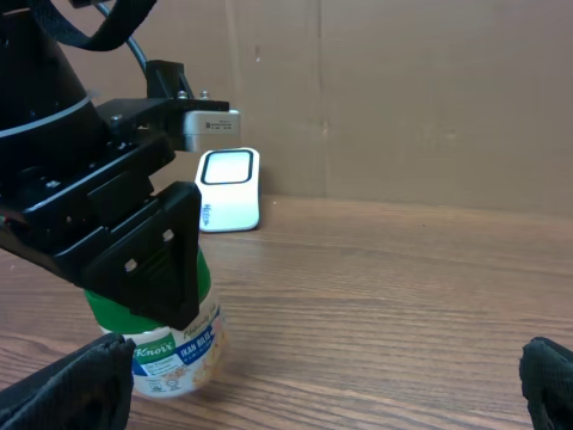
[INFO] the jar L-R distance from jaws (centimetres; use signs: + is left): 9.2
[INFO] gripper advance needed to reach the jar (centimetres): 9.5
